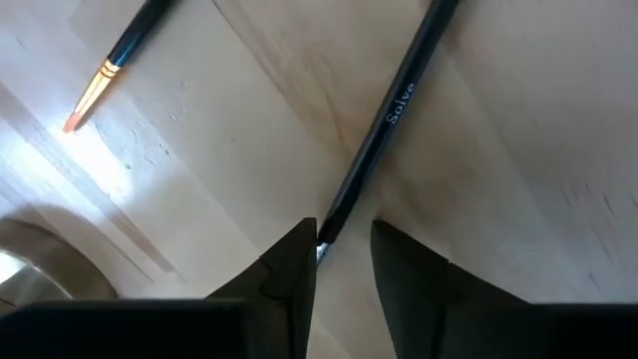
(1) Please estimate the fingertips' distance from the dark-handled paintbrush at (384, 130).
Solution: Close to 3.9 cm.
